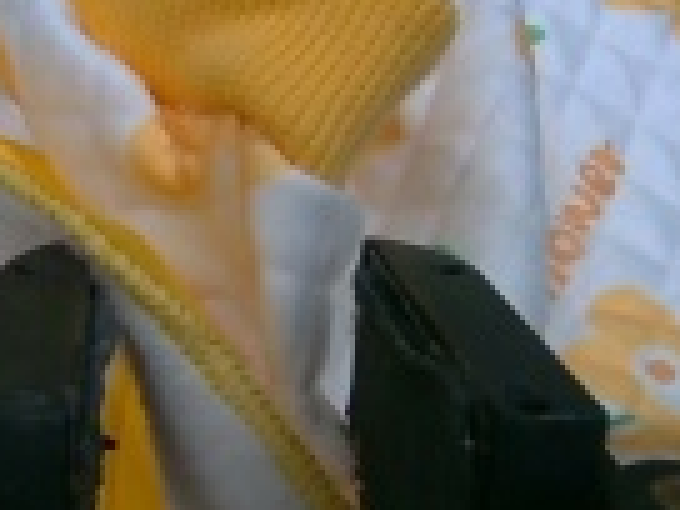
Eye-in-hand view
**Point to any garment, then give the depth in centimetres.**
(632, 112), 17 cm

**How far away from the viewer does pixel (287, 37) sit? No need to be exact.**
9 cm

